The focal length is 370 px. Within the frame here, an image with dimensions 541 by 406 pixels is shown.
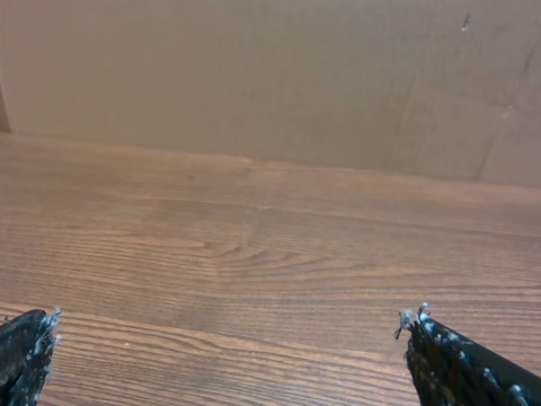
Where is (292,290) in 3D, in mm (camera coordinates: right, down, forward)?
(20, 84, 356)

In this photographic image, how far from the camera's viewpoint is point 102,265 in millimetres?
357

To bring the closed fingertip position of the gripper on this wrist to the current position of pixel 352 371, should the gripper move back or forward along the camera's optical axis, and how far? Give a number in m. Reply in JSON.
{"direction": "forward", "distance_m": 0.193}

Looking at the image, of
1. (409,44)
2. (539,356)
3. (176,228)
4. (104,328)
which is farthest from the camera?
(409,44)

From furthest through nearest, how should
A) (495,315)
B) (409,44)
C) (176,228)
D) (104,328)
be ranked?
(409,44), (176,228), (495,315), (104,328)

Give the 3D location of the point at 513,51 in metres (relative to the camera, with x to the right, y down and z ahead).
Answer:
(0.330, -0.208, 0.531)

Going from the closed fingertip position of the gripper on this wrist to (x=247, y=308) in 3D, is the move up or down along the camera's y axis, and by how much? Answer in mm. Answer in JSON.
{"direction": "down", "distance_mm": 61}

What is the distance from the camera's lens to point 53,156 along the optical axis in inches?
22.32

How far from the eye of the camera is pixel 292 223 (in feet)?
1.50

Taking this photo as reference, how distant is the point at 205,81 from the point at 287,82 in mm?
129

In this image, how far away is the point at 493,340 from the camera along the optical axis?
1.085 ft

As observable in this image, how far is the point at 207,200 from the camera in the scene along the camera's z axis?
1.603 feet

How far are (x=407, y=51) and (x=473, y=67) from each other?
9.6cm

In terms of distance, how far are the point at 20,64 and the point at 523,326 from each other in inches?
30.05

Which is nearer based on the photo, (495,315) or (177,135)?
(495,315)

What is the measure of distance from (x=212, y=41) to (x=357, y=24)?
208 mm

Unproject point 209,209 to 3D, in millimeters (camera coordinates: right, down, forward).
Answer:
(-80, 8, 469)

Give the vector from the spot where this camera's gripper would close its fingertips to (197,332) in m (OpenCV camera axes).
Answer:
(-0.051, 0.074, 0.206)

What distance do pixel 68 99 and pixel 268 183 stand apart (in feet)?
1.24

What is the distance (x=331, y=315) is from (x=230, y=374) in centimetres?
10.9

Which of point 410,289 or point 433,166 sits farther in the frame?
point 433,166

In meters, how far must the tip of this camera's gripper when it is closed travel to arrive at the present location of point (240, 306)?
0.24

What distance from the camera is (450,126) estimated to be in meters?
0.59

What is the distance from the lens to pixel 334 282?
14.67 inches

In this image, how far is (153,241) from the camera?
0.40 metres

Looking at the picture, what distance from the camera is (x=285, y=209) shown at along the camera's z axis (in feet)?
1.60

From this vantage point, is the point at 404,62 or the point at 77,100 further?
the point at 77,100
